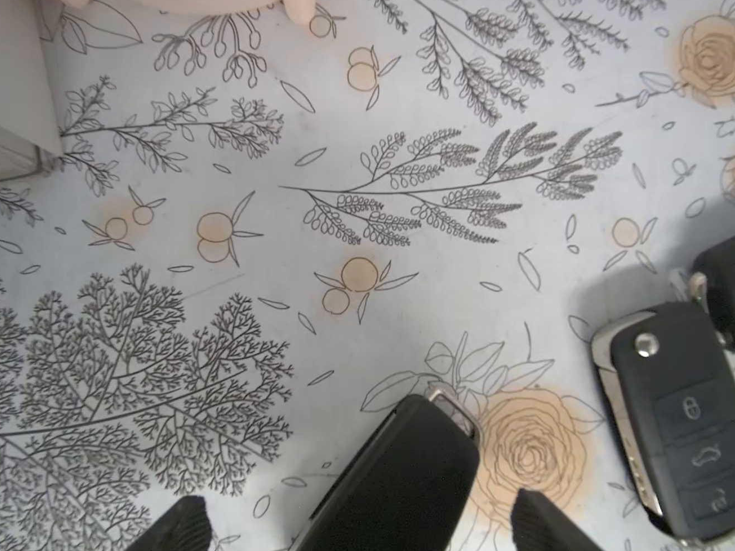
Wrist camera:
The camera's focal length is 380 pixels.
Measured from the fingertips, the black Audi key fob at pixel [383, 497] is 0.008 metres away.
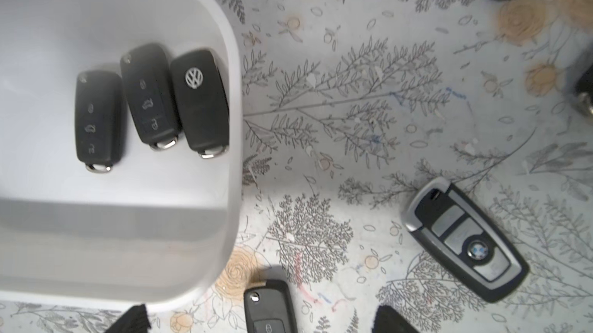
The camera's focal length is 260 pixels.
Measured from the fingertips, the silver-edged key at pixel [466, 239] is 0.143 metres away.
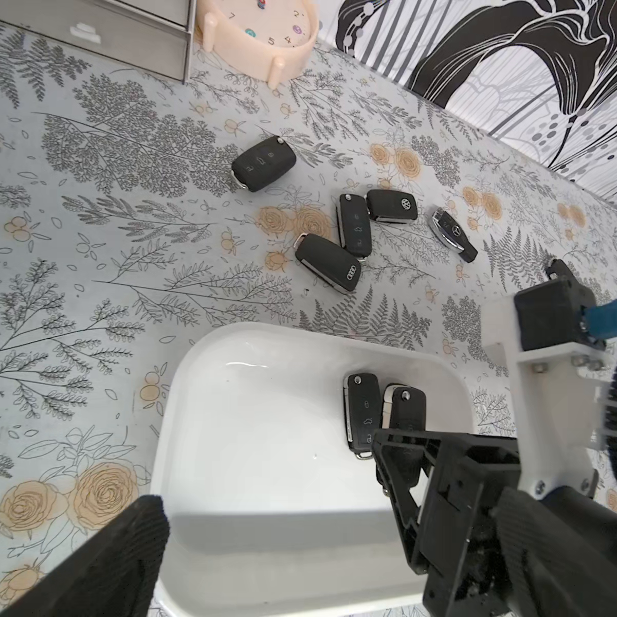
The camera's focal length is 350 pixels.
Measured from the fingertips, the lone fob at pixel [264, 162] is 0.302 metres away.
